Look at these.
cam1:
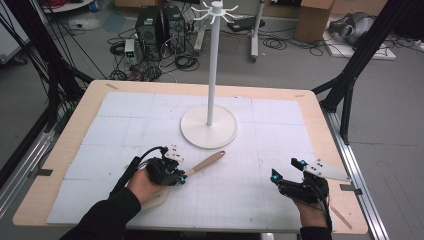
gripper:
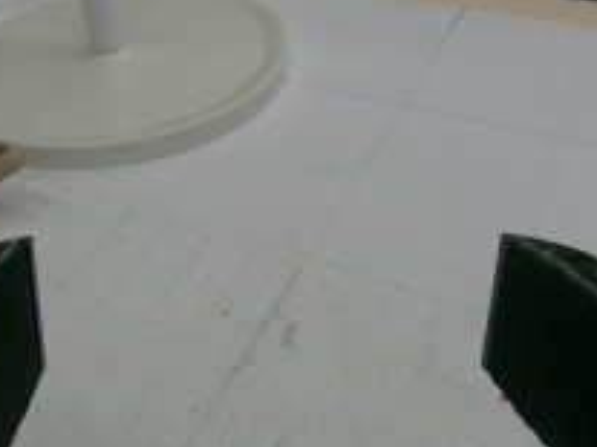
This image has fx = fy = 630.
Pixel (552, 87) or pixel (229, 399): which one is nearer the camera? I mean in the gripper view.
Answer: pixel (229, 399)
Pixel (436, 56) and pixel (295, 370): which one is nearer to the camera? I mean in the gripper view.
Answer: pixel (295, 370)
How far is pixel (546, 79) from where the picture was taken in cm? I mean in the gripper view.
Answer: 35.8
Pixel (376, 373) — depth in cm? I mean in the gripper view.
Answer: 20.9
